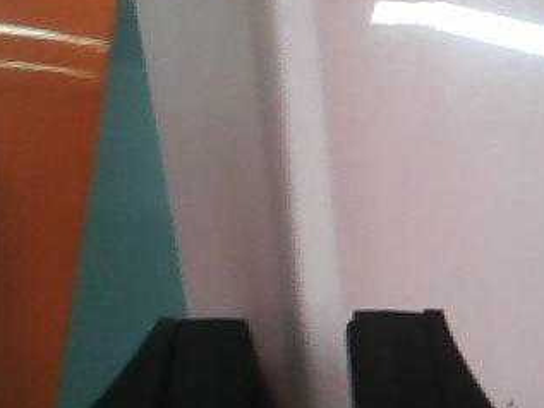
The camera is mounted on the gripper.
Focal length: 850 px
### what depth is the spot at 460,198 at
19.8 cm

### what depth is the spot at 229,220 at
14.7 cm

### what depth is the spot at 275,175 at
11.5 cm

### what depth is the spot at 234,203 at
14.2 cm

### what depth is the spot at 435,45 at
20.3 cm

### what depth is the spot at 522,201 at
20.2 cm

